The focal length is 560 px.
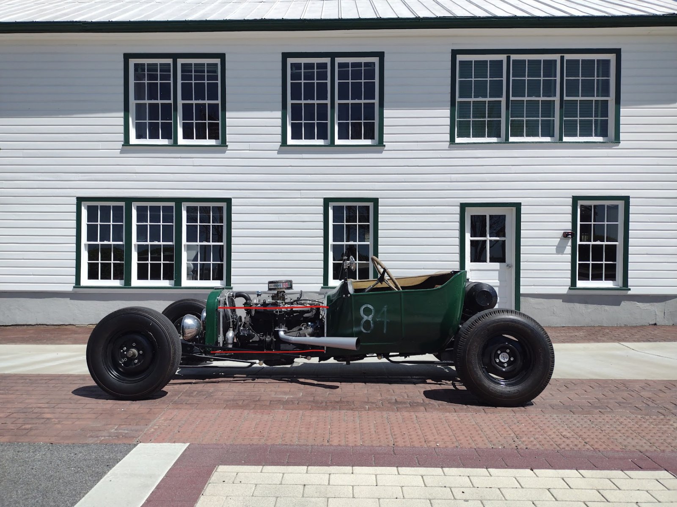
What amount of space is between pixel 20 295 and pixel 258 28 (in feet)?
24.6

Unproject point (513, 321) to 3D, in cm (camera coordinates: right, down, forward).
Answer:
(181, 71, 577)

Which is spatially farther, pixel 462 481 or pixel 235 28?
pixel 235 28

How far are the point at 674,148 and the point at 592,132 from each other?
64.4 inches

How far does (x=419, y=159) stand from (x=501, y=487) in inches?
337

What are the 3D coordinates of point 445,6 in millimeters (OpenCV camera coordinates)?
(2380, -5488, 12328)

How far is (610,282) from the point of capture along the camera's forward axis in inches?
454

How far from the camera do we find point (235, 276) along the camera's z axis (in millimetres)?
11633

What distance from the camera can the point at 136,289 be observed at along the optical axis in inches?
457

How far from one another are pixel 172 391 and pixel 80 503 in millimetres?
2816

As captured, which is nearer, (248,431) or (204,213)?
(248,431)

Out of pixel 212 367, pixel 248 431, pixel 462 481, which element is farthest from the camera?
pixel 212 367

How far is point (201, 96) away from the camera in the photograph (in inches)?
464

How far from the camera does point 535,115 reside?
11633 millimetres

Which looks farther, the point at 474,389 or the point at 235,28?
the point at 235,28

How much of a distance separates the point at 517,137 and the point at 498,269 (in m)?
2.78

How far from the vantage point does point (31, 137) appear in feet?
38.3

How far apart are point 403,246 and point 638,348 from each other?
464 centimetres

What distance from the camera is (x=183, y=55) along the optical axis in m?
11.6

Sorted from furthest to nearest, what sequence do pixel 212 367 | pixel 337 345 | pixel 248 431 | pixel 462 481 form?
pixel 212 367 → pixel 337 345 → pixel 248 431 → pixel 462 481

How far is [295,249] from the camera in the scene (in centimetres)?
1159

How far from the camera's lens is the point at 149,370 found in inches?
230

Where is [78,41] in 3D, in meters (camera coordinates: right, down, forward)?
(-5.43, -4.44, 11.62)
